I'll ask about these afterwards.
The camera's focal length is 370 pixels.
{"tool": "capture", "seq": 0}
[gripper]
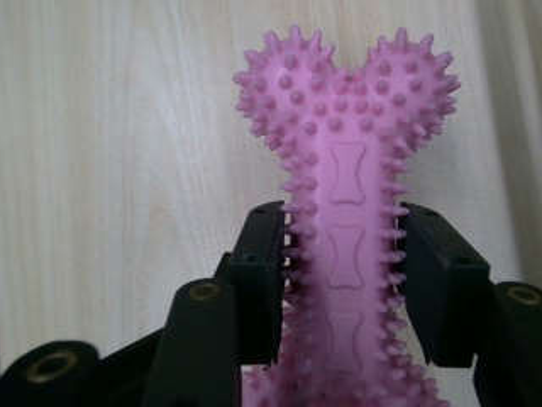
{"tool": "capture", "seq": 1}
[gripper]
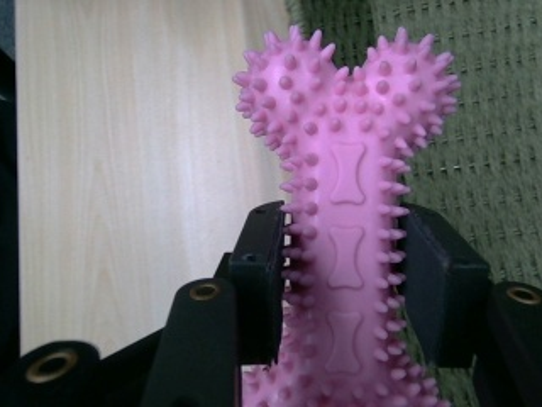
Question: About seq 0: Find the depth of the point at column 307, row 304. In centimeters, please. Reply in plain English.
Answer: Estimated at 7.7 cm.

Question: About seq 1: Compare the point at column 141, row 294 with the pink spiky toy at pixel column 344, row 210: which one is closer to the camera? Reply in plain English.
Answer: Closer: the pink spiky toy at pixel column 344, row 210

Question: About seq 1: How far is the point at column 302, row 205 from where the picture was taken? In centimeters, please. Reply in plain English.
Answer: Around 8.0 cm.

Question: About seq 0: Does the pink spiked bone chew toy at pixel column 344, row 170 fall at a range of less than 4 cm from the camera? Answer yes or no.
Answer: No

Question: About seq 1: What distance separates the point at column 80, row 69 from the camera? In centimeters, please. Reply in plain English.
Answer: Depth: 32.9 cm.

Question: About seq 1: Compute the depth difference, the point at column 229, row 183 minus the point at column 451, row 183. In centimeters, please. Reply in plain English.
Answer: That's about 3.7 cm.

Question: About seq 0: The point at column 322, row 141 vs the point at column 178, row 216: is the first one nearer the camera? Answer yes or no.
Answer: Yes

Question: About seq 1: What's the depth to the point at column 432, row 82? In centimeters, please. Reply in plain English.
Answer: It's about 7.8 cm away.

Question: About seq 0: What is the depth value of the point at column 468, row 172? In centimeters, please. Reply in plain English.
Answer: It's 13.1 cm away.

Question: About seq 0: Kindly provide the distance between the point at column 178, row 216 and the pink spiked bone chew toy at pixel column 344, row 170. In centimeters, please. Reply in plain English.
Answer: They're about 8.6 cm apart.

